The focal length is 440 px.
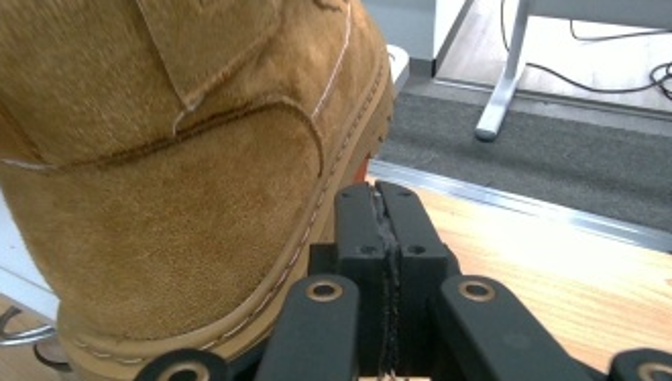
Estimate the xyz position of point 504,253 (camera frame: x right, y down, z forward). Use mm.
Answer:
(149, 56, 391)

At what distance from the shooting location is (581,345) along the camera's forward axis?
1.075 feet

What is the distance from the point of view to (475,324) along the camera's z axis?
0.06 meters

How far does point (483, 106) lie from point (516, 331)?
1600mm

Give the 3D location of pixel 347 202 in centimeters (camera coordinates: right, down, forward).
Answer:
(0.3, 0.3, 10.6)

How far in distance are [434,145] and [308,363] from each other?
56.18 inches

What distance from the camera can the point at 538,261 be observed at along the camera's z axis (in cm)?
38.2

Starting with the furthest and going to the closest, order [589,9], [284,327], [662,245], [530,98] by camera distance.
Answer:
1. [530,98]
2. [589,9]
3. [662,245]
4. [284,327]

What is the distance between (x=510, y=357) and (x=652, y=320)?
363 millimetres

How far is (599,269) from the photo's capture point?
0.37m

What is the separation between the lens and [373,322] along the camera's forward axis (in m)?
0.08

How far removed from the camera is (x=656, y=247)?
110.7 cm

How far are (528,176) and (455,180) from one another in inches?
8.44

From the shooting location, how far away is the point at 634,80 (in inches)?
62.37

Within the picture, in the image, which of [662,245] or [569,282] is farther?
[662,245]

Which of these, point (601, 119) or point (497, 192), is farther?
point (601, 119)

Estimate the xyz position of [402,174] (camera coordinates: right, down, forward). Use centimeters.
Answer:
(20.2, -5.0, 135.6)

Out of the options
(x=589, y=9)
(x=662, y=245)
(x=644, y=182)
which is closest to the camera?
(x=662, y=245)

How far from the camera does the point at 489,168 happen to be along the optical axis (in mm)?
1343

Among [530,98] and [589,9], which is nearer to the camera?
[589,9]

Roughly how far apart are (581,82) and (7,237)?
5.860ft

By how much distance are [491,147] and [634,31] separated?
968 millimetres

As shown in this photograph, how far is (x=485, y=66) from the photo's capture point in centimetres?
171.9
